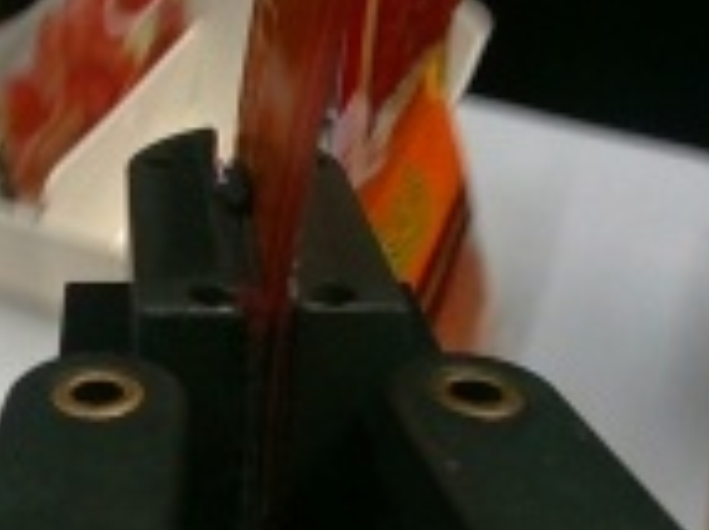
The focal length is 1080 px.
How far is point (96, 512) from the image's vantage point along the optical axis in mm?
61

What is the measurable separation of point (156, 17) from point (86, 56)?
0.118 feet

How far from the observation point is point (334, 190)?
0.103m

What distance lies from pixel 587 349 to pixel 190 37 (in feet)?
0.623

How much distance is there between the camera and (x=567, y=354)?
414 mm

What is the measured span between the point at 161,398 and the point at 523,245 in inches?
15.47

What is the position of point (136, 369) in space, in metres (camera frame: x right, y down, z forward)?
(-0.015, 0.007, 0.075)

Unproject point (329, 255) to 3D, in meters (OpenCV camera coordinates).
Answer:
(-0.002, -0.001, 0.090)

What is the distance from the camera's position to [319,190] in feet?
0.334

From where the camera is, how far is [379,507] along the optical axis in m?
0.084

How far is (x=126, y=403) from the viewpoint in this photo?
7.2 cm

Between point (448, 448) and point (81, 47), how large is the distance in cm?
33.5

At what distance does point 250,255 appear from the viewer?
0.297 feet

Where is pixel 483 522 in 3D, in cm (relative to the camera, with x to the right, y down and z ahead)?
(0.7, 1.5, 6.5)

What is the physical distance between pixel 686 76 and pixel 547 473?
1.772ft

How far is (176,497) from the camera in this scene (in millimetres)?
64

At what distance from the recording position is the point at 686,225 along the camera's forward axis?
48.0 cm
